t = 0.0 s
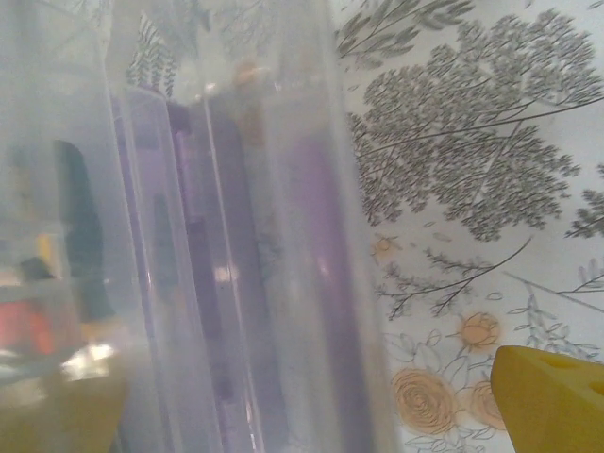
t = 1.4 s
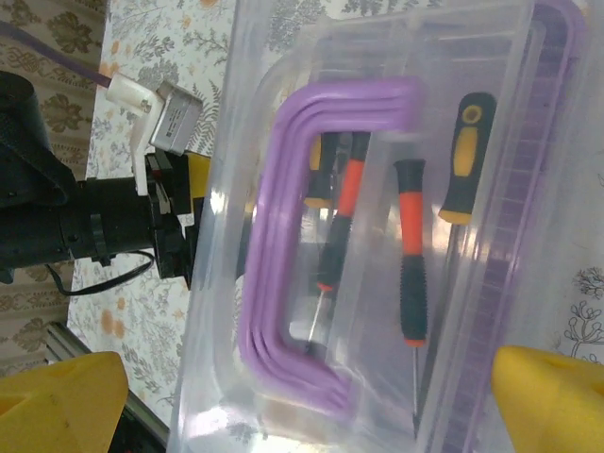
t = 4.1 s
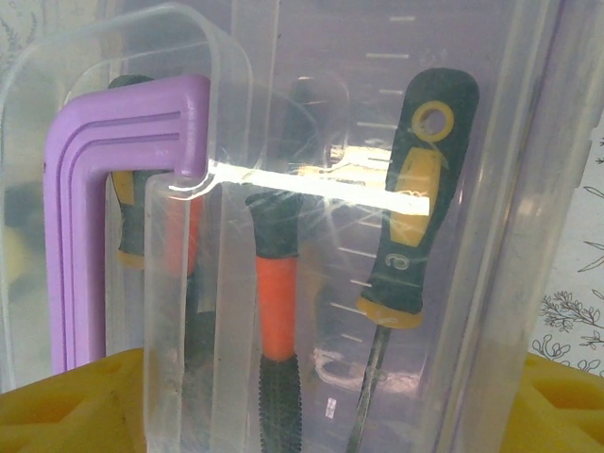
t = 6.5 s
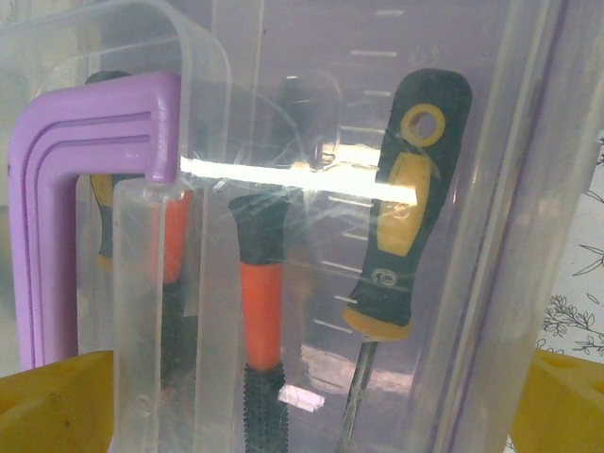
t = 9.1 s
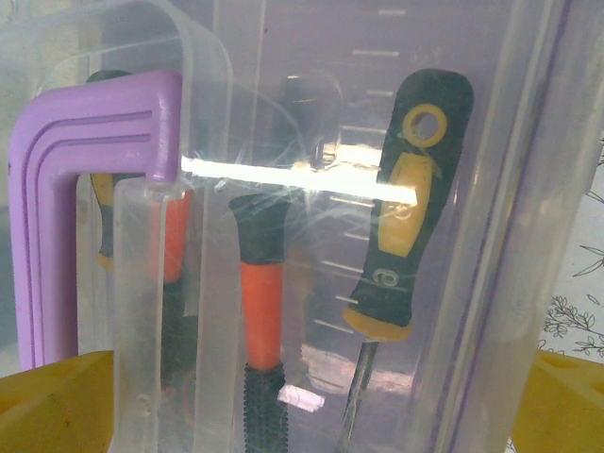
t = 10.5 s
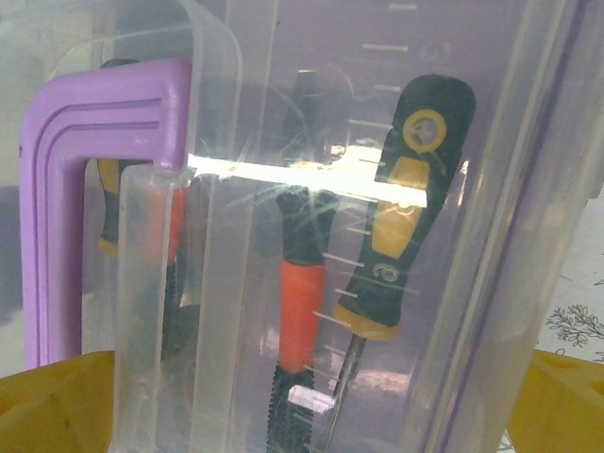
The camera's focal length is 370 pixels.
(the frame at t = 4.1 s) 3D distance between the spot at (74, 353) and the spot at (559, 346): 0.19 m
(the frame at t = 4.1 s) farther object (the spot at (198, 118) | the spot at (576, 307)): the spot at (576, 307)
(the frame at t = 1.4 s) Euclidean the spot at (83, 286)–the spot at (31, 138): 0.51 m
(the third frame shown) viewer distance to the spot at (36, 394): 0.07 m
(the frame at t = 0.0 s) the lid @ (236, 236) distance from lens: 0.25 m
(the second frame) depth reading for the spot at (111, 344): 0.57 m
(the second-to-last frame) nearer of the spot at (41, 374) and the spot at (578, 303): the spot at (41, 374)
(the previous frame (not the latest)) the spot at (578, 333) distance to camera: 0.16 m
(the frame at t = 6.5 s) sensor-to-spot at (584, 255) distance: 0.15 m
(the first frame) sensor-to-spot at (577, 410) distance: 0.07 m
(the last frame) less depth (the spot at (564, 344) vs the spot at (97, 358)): the spot at (97, 358)
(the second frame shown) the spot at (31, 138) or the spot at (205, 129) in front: the spot at (31, 138)
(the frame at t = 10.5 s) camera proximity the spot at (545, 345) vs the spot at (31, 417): the spot at (31, 417)
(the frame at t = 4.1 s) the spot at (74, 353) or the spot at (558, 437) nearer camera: the spot at (558, 437)
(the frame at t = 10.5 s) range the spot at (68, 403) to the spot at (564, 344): 0.18 m
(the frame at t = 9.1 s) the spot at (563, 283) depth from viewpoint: 0.16 m
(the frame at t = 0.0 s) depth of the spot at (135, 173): 0.27 m
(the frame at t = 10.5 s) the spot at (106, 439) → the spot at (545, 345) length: 0.17 m
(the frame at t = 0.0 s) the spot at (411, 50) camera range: 0.20 m
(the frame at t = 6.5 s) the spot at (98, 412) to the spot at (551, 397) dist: 0.10 m
